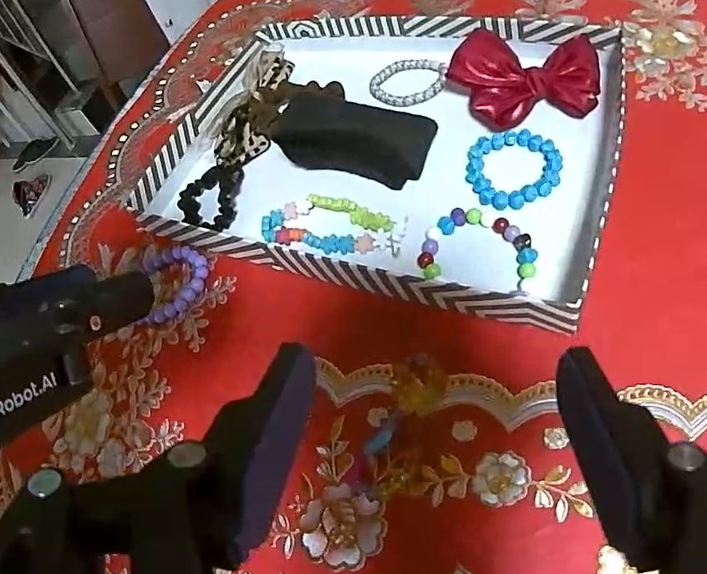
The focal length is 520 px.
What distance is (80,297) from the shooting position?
0.524 feet

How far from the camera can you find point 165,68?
548 millimetres

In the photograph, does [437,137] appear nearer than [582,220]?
No

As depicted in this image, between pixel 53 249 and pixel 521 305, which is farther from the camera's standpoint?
pixel 53 249

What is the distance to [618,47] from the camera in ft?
0.98

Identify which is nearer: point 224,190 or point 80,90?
point 224,190

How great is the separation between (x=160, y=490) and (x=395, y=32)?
40.3cm

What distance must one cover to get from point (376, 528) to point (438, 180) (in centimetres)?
21.3

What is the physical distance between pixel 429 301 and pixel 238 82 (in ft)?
0.95

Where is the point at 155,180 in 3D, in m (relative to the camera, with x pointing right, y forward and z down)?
(-0.161, 0.385, -0.081)

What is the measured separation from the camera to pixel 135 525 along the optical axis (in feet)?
0.23

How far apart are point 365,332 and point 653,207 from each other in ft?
0.61

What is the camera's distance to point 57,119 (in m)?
2.09

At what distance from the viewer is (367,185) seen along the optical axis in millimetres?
340

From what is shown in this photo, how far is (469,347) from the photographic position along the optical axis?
10.39 inches

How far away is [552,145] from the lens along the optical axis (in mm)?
297

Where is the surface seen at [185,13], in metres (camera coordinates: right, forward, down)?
(-0.371, 0.919, -0.549)
